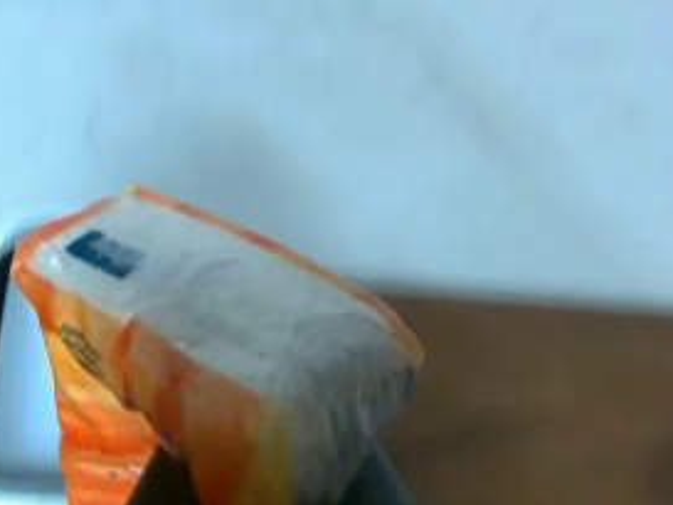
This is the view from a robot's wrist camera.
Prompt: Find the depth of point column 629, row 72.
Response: In camera coordinates, point column 629, row 72 has a depth of 305 mm.

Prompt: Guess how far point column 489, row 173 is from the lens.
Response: In camera coordinates, point column 489, row 173 has a depth of 340 mm.

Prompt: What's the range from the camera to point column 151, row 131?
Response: Point column 151, row 131 appears at a camera distance of 315 mm.

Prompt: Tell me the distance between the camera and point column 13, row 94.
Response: The distance between the camera and point column 13, row 94 comes out to 298 mm.

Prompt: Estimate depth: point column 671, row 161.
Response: In this image, the depth of point column 671, row 161 is roughly 340 mm.

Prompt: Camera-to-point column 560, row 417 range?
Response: Point column 560, row 417 sits 355 mm from the camera.

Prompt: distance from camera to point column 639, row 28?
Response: The estimated depth of point column 639, row 28 from the camera is 291 mm.

